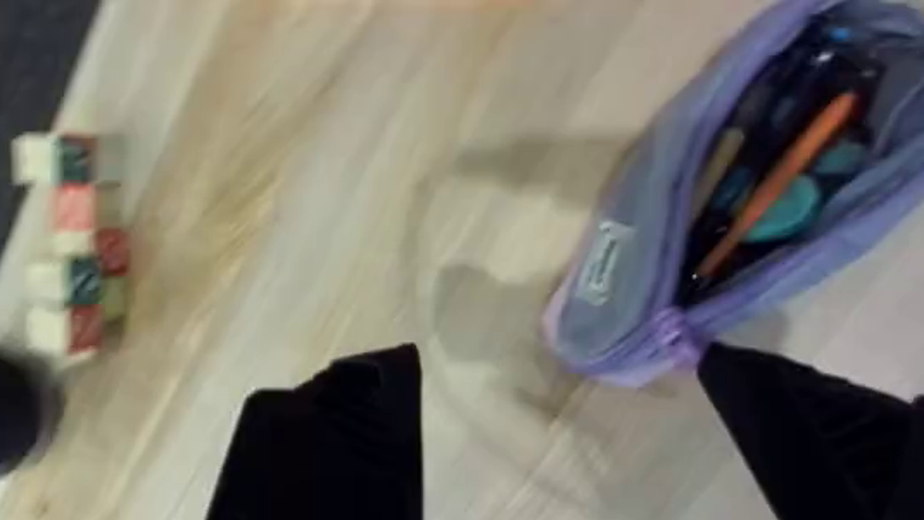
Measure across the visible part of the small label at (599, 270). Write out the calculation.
Physical size ≈ 4.1 cm
Edges: (589, 303), (614, 224)
Size in the image = sqrt((614 - 589)^2 + (303 - 224)^2) = 83 px
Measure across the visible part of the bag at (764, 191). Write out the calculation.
Physical size ≈ 9.9 cm
Edges: (675, 97), (838, 268)
Size in the image = sqrt((838 - 675)^2 + (268 - 97)^2) = 236 px
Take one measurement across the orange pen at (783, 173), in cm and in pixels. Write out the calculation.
Physical size ≈ 11.0 cm
Edges: (695, 275), (854, 94)
Size in the image = sqrt((854 - 695)^2 + (275 - 94)^2) = 241 px
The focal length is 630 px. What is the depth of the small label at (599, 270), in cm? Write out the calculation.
Depth = focal length * physical size / size in the image = 630 * 4.1 / 83 = 31.1 cm
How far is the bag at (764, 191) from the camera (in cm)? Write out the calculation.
Depth = focal length * physical size / size in the image = 630 * 9.9 / 236 = 26.4 cm
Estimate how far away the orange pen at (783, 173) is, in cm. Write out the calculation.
Depth = focal length * physical size / size in the image = 630 * 11.0 / 241 = 28.8 cm
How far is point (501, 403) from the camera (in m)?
0.393
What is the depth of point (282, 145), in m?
0.411
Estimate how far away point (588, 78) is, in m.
0.354
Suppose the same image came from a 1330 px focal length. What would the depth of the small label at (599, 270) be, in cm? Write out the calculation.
Depth = focal length * physical size / size in the image = 1330 * 4.1 / 83 = 65.7 cm
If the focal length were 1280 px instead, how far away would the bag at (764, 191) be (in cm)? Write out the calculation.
Depth = focal length * physical size / size in the image = 1280 * 9.9 / 236 = 53.7 cm
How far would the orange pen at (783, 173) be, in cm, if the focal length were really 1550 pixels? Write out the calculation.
Depth = focal length * physical size / size in the image = 1550 * 11.0 / 241 = 70.7 cm
